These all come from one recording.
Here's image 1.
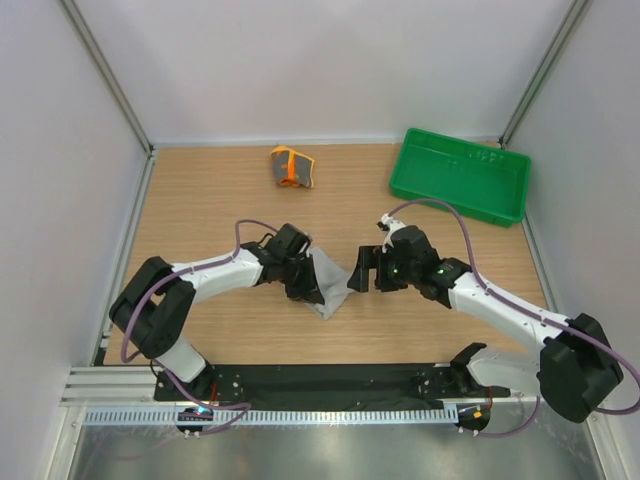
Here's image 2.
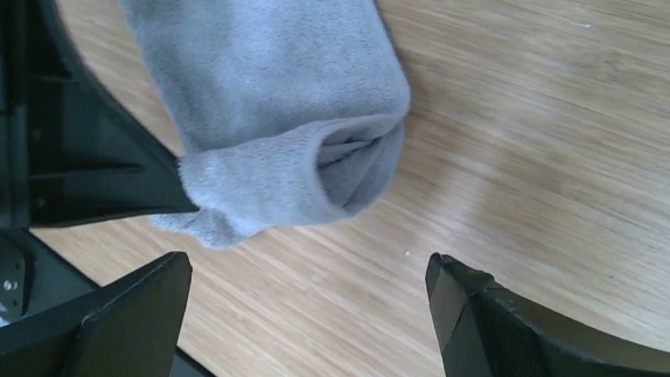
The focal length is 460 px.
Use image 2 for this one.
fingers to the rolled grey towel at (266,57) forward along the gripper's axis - 4.8 in
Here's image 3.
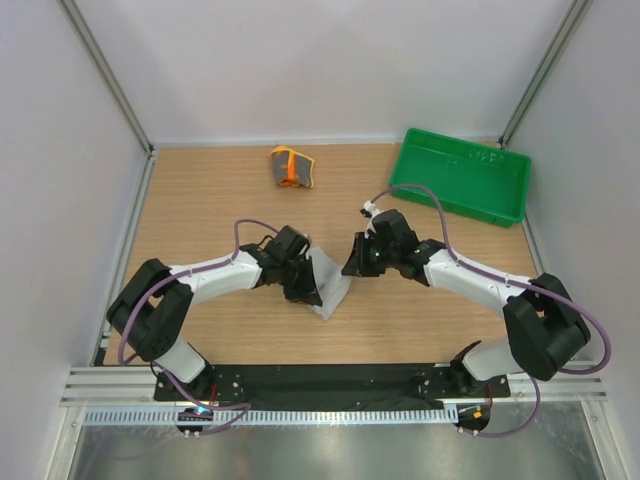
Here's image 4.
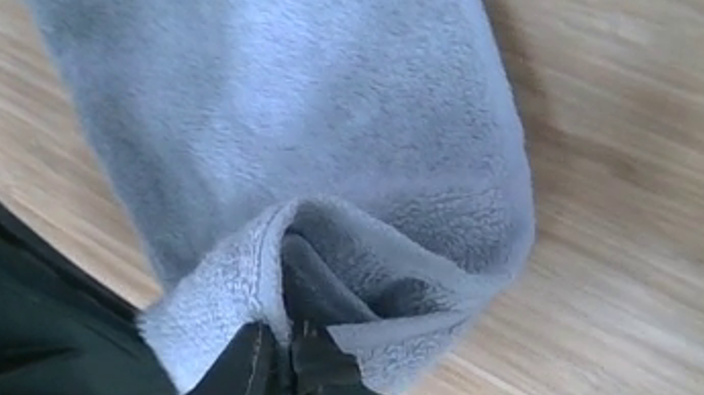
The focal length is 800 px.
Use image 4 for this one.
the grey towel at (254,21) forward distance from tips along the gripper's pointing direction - 4.3 in
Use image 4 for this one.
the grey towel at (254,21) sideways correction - left 0.4 in
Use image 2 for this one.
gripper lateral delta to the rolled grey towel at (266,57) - left 0.9 in
